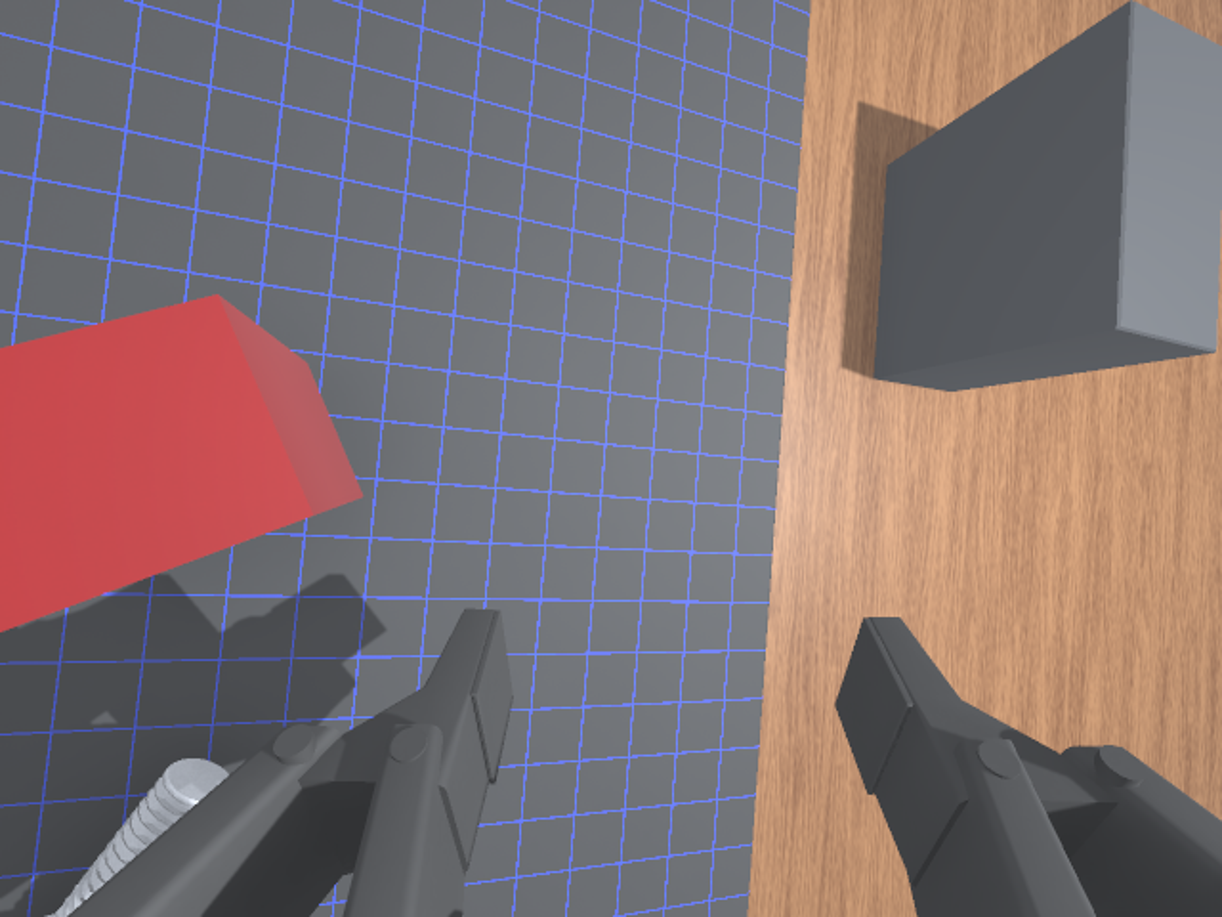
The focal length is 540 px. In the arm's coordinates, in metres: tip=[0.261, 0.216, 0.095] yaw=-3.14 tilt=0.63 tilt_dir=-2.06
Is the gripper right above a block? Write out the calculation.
Block: at (153, 451)
Where the gripper would land if it went straight down: (554, 559)
Offset right in the picture ≈ -0.096 m
Offset up in the picture ≈ 0.037 m
Picture right, in the arm's axes = (cos(yaw), sin(yaw)) = (cos(-3.14), sin(-3.14)) = (-1.000, -0.002)
Picture up, in the arm's axes = (-sin(yaw), cos(yaw)) = (0.002, -1.000)
Move = offset right * picture right + offset up * picture up = -0.096 * (-1.000, -0.002) + 0.037 * (0.002, -1.000) = (0.096, -0.037) m
Target = tip + move = (0.261, 0.216) + (0.096, -0.037) = (0.357, 0.179) m
Length of the move = sqrt(0.096^2 + (-0.037)^2) = 0.103 m
Lined up (within 0.02 m)? 0.103 >= 0.02, so no
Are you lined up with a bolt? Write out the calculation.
Bolt: at (147, 822)
Where the gripper would land if it went straight down: (554, 559)
Offset right in the picture ≈ -0.117 m
Offset up in the picture ≈ -0.065 m
Picture right, in the arm's axes = (cos(yaw), sin(yaw)) = (cos(-3.14), sin(-3.14)) = (-1.000, -0.002)
Picture up, in the arm's axes = (-sin(yaw), cos(yaw)) = (0.002, -1.000)
Move = offset right * picture right + offset up * picture up = -0.117 * (-1.000, -0.002) + (-0.065) * (0.002, -1.000) = (0.117, 0.065) m
Target = tip + move = (0.261, 0.216) + (0.117, 0.065) = (0.378, 0.281) m
Length of the move = sqrt(0.117^2 + 0.065^2) = 0.134 m
Lined up (within 0.02 m)? 0.134 >= 0.02, so no
